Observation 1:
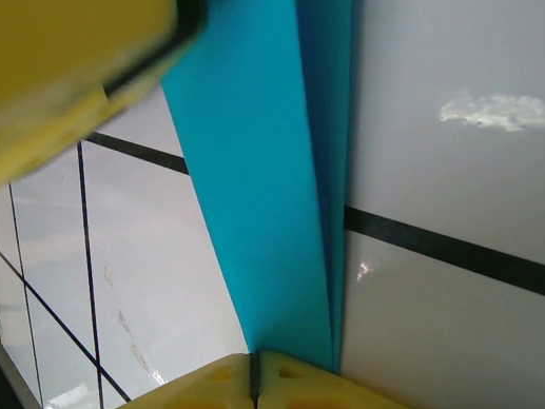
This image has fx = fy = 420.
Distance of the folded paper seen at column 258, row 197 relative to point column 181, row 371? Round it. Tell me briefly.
7 cm or so.
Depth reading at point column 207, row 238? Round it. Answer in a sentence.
That's 10 cm.
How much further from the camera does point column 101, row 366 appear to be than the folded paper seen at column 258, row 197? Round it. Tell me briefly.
9 cm more distance.
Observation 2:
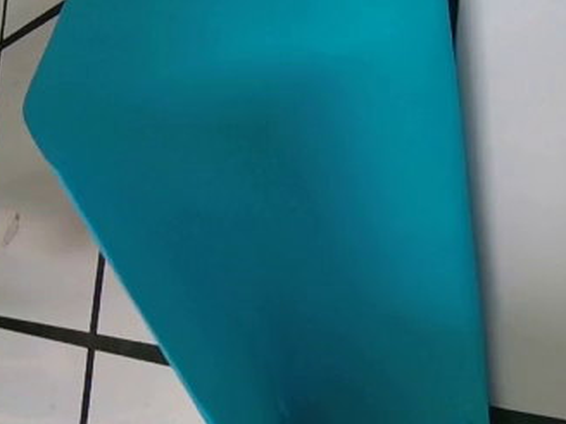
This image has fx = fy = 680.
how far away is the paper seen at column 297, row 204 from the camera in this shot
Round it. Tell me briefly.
Approximately 11 cm.
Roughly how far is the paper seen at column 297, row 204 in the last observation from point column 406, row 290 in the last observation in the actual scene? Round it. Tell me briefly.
2 cm
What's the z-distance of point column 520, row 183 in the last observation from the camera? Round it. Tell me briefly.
Maybe 9 cm.
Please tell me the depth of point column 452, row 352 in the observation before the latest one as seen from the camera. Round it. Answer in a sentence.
The depth is 6 cm.
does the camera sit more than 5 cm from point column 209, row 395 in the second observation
yes
